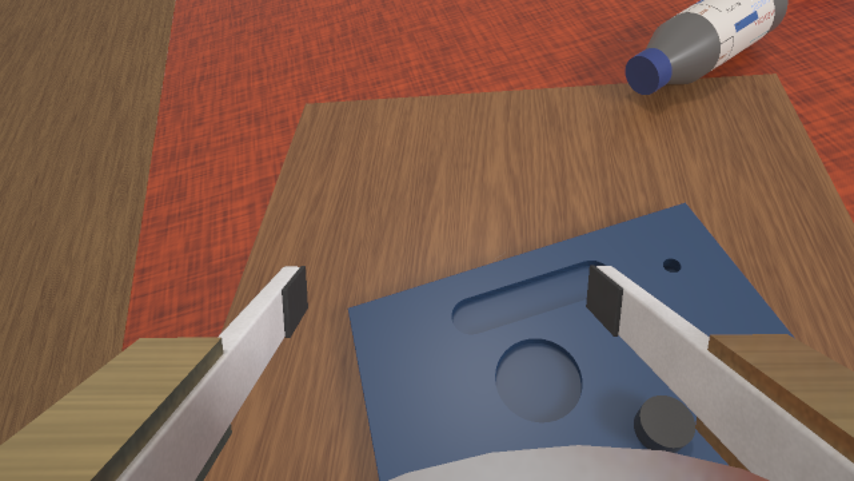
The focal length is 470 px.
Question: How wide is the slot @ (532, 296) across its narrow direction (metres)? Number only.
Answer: 0.023

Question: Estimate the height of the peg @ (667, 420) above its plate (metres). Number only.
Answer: 0.014

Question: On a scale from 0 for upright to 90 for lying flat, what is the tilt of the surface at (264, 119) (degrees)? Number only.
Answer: 90

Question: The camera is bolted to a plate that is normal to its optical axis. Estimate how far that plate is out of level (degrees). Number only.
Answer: 36

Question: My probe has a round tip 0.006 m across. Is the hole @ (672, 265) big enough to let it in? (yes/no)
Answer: yes

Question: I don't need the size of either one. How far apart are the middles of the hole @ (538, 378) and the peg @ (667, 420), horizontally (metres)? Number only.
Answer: 0.058

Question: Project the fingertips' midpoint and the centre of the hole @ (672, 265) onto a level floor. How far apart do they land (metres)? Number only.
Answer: 0.134

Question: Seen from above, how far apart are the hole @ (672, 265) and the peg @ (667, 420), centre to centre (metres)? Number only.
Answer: 0.092

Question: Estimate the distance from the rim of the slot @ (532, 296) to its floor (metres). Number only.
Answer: 0.006

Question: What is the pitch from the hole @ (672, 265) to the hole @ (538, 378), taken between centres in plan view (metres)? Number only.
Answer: 0.102

